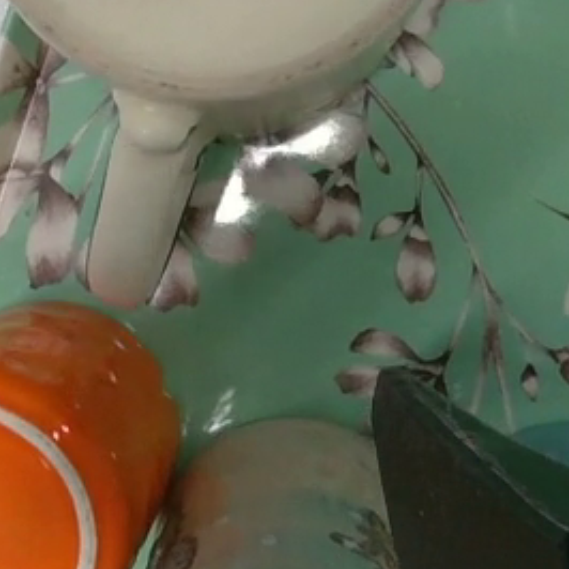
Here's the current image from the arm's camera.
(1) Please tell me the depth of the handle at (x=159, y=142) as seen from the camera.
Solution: 174 mm
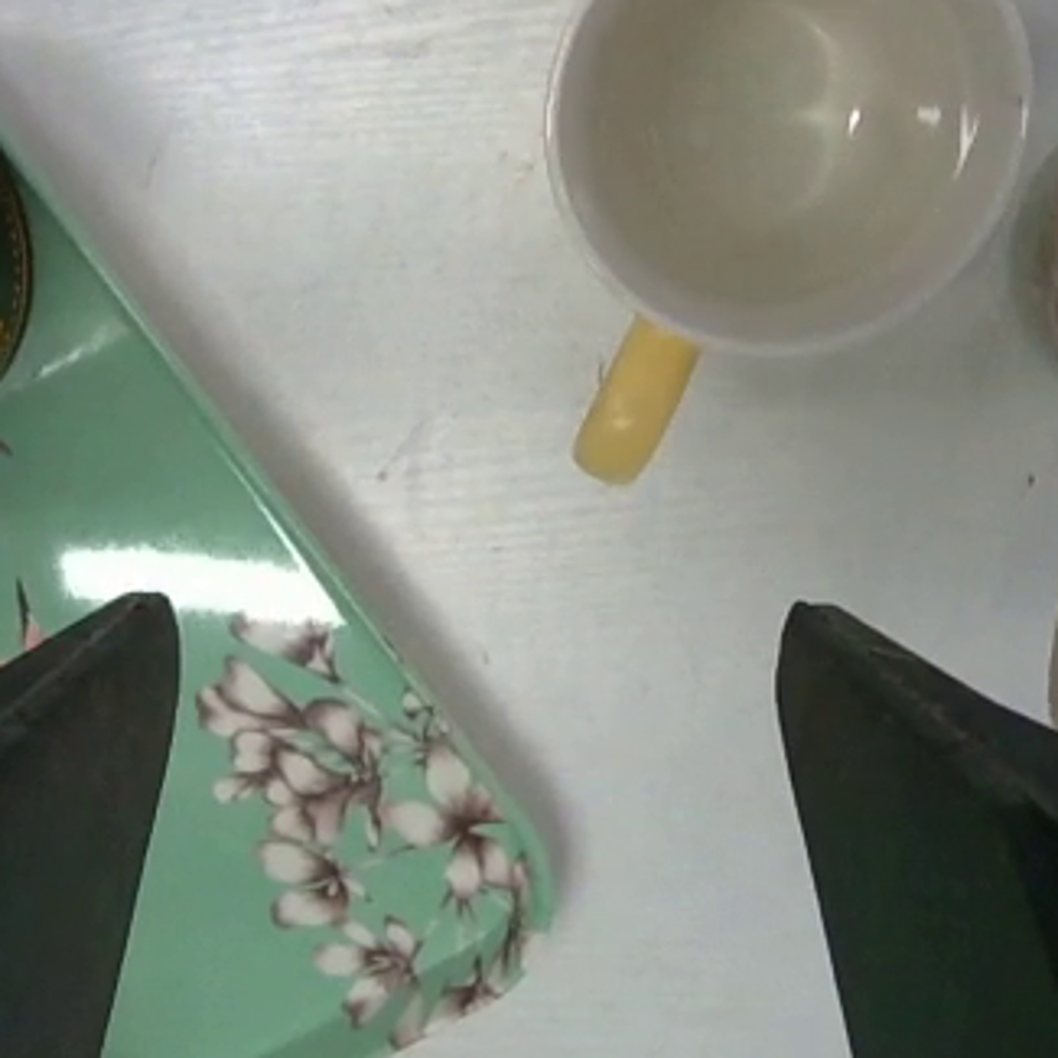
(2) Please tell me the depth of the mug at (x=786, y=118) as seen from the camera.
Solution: 309 mm
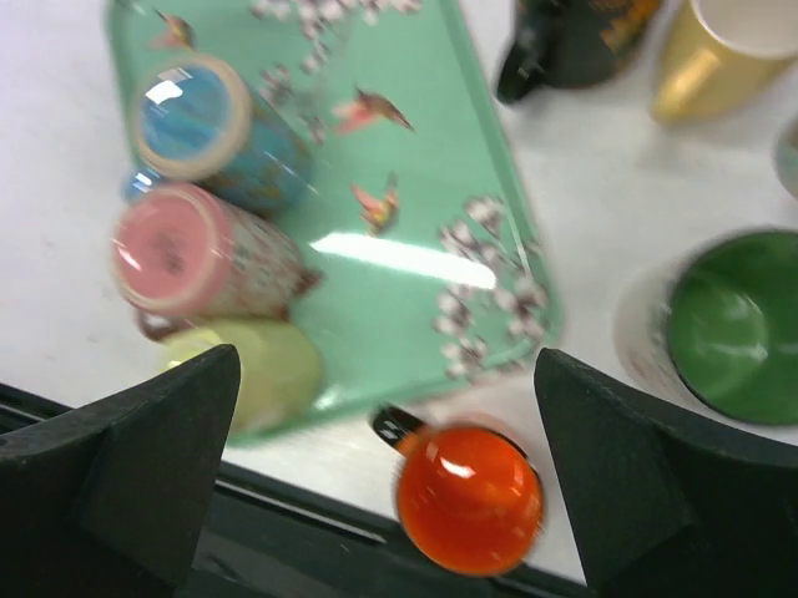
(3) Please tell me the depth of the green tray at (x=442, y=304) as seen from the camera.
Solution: 380 mm
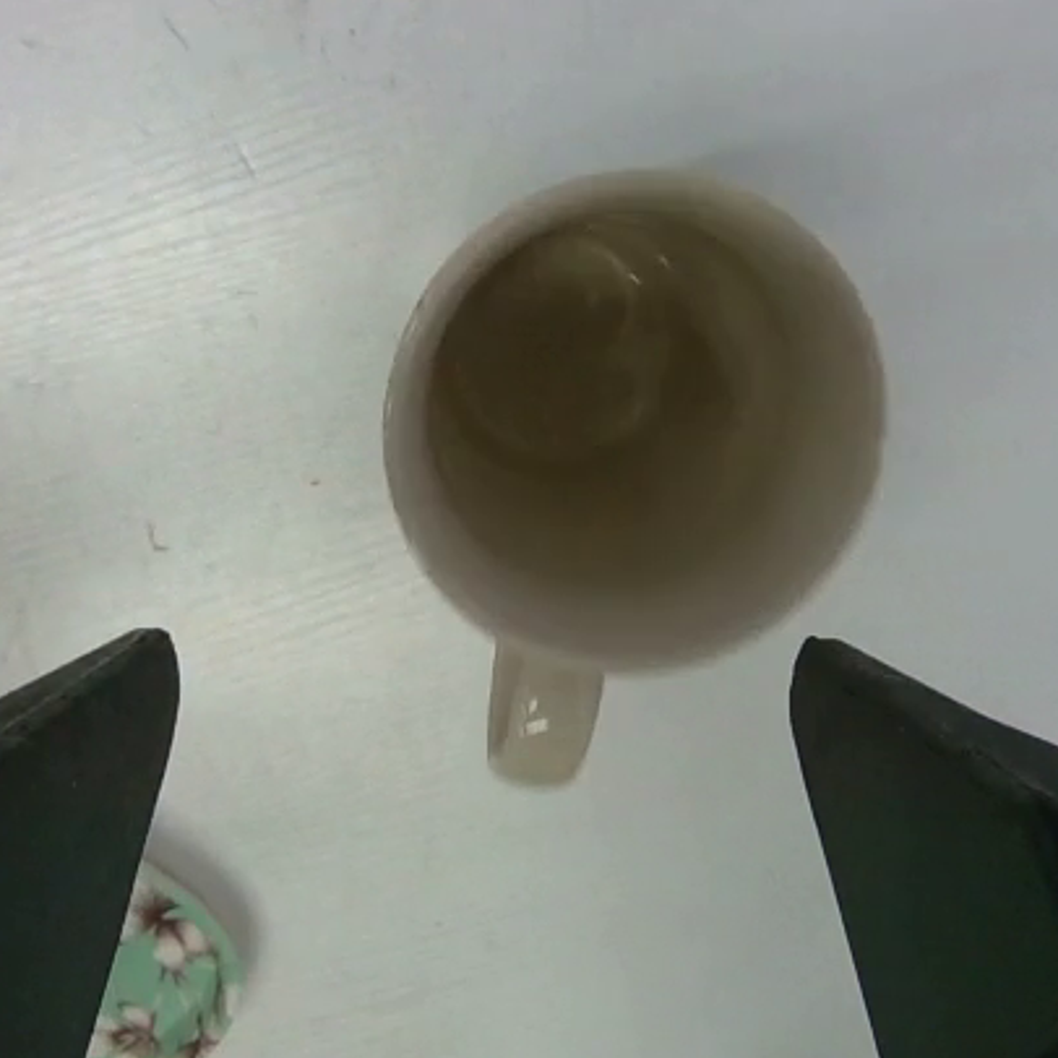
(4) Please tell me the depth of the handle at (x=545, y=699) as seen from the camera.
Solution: 214 mm
